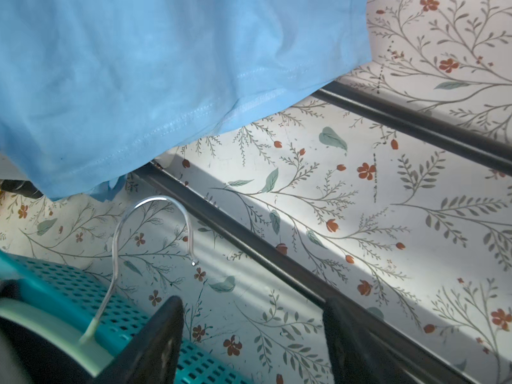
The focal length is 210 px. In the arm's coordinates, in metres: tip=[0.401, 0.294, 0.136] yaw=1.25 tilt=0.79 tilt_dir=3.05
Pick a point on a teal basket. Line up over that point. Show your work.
Teal basket: pixel (56, 293)
Where the gripper would land: (282, 283)
Error right in the picture ≈ -0.137 m
Error up in the picture ≈ -0.001 m
Picture right, in the arm's axes = (cos(yaw), sin(yaw)) = (cos(1.25), sin(1.25)) = (0.315, 0.949)
Picture up, in the arm's axes = (-sin(yaw), cos(yaw)) = (-0.949, 0.315)
Move = error right * picture right + error up * picture up = -0.137 * (0.315, 0.949) + (-0.001) * (-0.949, 0.315) = (-0.042, -0.130) m
New position = tip + move = (0.401, 0.294) + (-0.042, -0.130) = (0.359, 0.164) m
Distance to move = sqrt((-0.042)^2 + (-0.130)^2) = 0.137 m
Lined up to begin with (within 0.02 m)? 0.137 >= 0.02, so no
